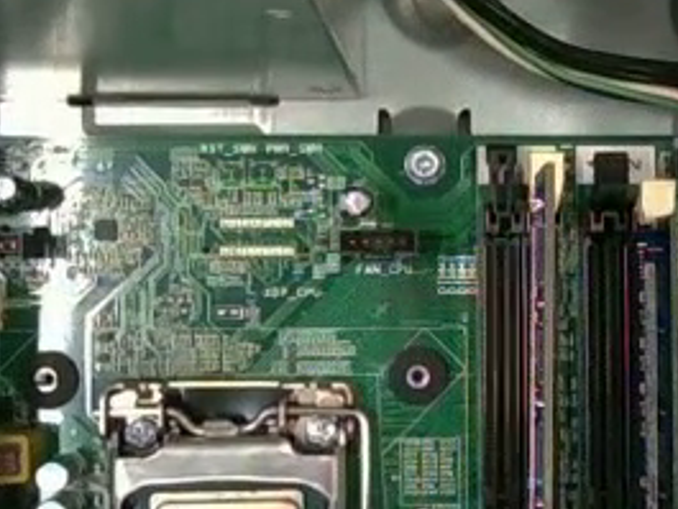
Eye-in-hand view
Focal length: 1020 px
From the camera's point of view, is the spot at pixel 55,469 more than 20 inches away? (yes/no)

No.

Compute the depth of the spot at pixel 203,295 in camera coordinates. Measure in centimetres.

Roughly 21.4 centimetres from the viewpoint.

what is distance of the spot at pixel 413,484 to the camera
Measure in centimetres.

20.9 centimetres, roughly.

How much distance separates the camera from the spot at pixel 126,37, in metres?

It's roughly 0.161 metres from the lens.

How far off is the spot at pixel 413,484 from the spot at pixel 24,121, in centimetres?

Around 11.1 centimetres, point to point.

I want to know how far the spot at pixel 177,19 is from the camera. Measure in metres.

The spot at pixel 177,19 sits about 0.148 metres away.

